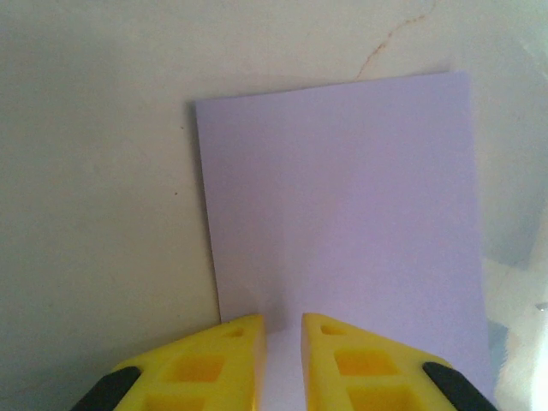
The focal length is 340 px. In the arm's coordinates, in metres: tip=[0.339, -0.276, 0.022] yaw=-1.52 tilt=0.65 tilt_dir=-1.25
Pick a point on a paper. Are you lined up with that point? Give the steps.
Paper: pixel (342, 197)
Where the gripper would land if it went straight down: (272, 323)
Offset right in the picture ~ 0.026 m
Offset up in the picture ~ 0.034 m
Picture right, in the arm's axes = (cos(yaw), sin(yaw)) = (cos(-1.52), sin(-1.52)) = (0.051, -0.999)
Picture up, in the arm's axes = (-sin(yaw), cos(yaw)) = (0.999, 0.051)
Move = offset right * picture right + offset up * picture up = 0.026 * (0.051, -0.999) + 0.034 * (0.999, 0.051) = (0.035, -0.024) m
Target = tip + move = (0.339, -0.276) + (0.035, -0.024) = (0.374, -0.300) m
Distance to move = sqrt(0.035**2 + (-0.024)**2) = 0.042 m
Lined up (within 0.02 m)? 0.042 >= 0.02, so no
